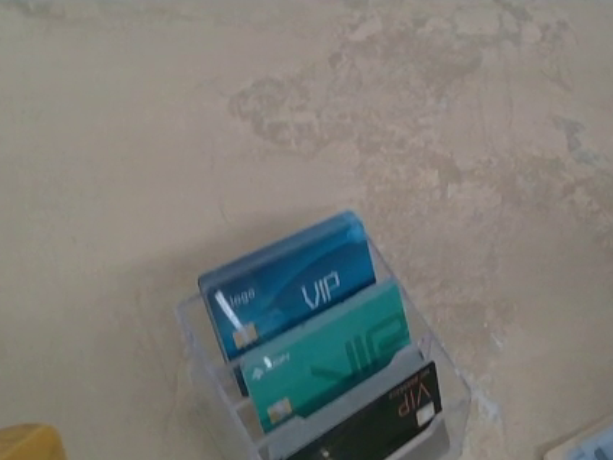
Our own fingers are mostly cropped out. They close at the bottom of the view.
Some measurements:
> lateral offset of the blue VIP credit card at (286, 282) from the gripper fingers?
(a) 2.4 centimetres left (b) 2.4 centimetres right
(a) 2.4 centimetres left
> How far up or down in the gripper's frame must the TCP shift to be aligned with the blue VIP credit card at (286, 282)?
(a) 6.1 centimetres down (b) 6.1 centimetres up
(a) 6.1 centimetres down
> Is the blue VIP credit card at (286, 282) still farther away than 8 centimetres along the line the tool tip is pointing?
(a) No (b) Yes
(b) Yes
